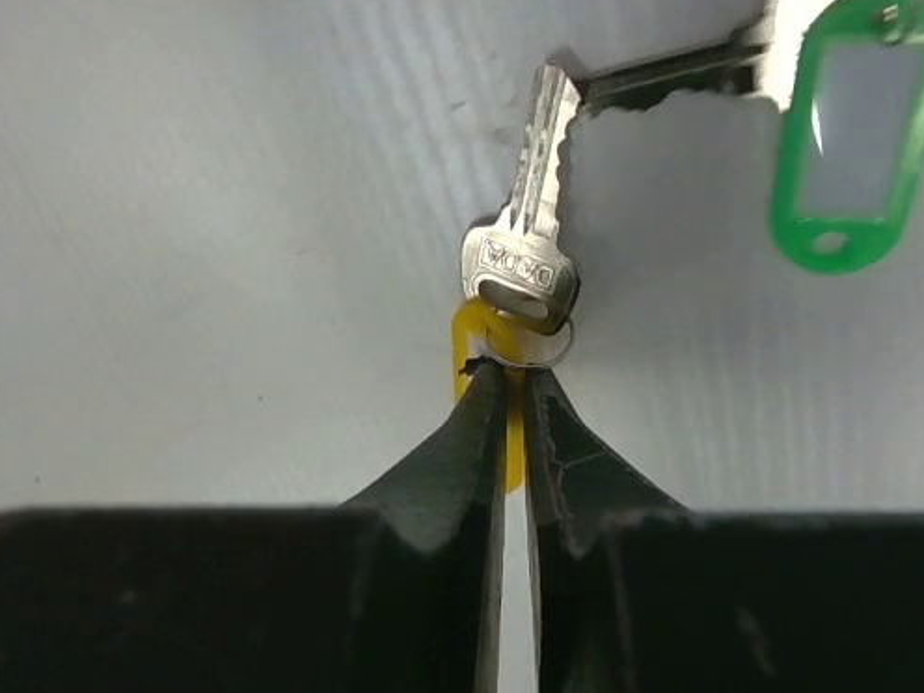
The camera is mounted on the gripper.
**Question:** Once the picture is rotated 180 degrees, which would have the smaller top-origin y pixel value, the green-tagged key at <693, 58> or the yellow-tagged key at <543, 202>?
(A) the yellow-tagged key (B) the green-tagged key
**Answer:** A

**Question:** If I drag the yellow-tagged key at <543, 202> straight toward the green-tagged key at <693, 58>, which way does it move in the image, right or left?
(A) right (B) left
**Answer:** A

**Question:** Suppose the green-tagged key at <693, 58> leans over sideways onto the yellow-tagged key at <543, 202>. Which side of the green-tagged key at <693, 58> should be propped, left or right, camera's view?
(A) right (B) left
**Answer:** B

